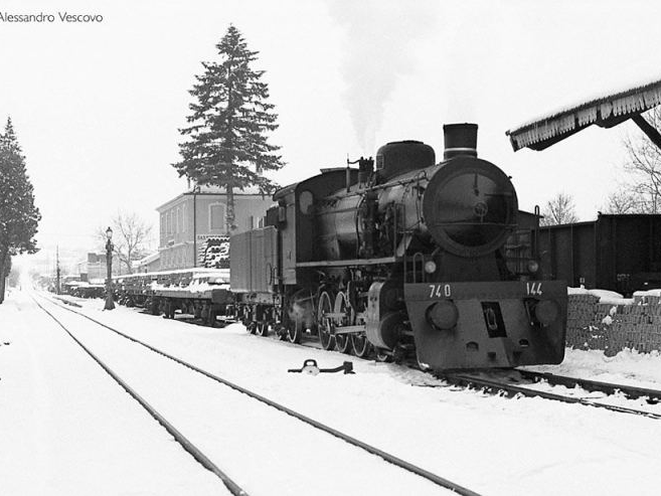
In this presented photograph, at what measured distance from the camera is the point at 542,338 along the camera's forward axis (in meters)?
11.0

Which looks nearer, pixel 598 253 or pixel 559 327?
pixel 559 327

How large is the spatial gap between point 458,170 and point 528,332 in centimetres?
250

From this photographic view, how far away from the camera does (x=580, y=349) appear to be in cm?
1361

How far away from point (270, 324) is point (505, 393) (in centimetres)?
1102

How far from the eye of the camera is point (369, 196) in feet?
43.3

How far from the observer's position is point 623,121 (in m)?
14.6

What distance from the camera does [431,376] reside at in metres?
11.2

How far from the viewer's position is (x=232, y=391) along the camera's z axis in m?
10.3

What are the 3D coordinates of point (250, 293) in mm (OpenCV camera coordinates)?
(-2033, 1143, 20153)

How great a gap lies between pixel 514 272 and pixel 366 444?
707 cm

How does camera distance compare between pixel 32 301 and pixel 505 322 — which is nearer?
pixel 505 322

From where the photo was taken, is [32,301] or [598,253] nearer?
[598,253]

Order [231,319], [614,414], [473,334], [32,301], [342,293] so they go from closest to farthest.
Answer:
[614,414]
[473,334]
[342,293]
[231,319]
[32,301]

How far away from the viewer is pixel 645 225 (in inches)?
573

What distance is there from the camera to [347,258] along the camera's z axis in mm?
14522

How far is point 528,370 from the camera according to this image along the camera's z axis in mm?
11663

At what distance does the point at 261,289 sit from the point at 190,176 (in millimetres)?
28887

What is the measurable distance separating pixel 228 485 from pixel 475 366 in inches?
224

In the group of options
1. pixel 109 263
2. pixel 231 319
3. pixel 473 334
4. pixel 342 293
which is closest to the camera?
pixel 473 334

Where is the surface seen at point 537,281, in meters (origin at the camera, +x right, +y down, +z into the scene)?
(2.90, 0.47, 11.16)

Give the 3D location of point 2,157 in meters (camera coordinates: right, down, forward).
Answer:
(-23.94, -6.61, 58.32)

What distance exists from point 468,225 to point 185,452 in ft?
20.0
